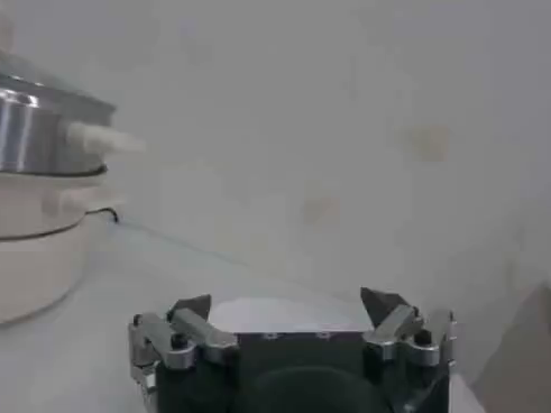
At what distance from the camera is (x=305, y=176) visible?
638mm

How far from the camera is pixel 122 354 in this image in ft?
1.175

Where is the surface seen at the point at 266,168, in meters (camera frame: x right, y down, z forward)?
(-0.016, -0.065, 0.645)

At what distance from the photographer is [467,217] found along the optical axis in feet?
2.022

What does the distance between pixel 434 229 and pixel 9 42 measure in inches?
32.88

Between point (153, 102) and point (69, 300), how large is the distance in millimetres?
382

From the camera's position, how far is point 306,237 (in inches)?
25.73

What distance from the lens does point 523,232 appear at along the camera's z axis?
61.0 centimetres

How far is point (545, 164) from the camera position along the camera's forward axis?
59.2 cm

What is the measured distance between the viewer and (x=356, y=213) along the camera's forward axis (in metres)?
0.637

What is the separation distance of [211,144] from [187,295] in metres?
0.272

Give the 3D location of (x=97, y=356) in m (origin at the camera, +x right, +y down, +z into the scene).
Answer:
(-0.168, 0.141, 0.344)

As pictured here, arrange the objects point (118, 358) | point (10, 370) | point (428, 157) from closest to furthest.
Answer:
point (10, 370)
point (118, 358)
point (428, 157)

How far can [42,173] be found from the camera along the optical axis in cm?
30.6

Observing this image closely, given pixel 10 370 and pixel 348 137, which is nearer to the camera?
pixel 10 370

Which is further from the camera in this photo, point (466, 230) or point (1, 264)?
point (466, 230)

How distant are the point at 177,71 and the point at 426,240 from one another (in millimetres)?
517

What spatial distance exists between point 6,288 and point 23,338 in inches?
2.13

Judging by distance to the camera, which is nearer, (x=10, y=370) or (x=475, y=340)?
(x=10, y=370)

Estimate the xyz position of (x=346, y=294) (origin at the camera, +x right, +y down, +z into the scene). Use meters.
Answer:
(0.126, 0.157, 0.662)

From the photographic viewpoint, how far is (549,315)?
0.625 metres

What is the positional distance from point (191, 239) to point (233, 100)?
260mm

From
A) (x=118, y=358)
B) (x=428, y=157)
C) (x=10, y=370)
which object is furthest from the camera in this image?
(x=428, y=157)
